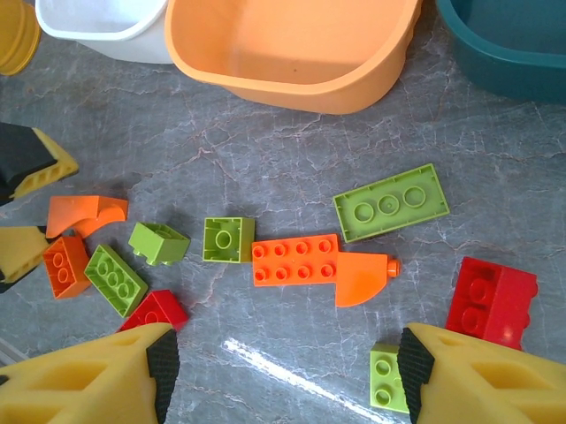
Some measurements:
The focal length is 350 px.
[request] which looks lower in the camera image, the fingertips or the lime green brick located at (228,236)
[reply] The fingertips are lower in the camera image.
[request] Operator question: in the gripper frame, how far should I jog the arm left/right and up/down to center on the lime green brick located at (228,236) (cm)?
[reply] It's 4.3 centimetres left and 5.6 centimetres down in the gripper's frame.
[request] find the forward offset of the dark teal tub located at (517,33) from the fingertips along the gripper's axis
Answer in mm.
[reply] I'd say 159 millimetres.
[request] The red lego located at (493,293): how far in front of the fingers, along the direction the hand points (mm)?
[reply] Approx. 63 millimetres.
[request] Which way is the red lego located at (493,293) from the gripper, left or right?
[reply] It's right for the red lego located at (493,293).
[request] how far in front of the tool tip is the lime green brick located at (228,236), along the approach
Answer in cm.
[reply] 14.9 centimetres ahead.
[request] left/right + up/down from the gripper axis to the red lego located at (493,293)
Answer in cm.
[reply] To center the red lego located at (493,293) on the tool axis, the gripper moves 10.0 centimetres right and 3.7 centimetres down.
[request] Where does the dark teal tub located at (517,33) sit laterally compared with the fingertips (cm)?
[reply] Best guess: 13.6 centimetres right.
